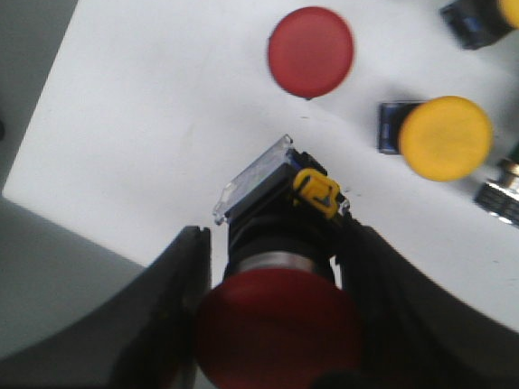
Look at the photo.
For the yellow button located at (446, 136) to get to the red button located at (311, 48), it must be dragged across the image to the left.
the on-screen vertical direction for getting the red button located at (311, 48) to the yellow button located at (446, 136) is down
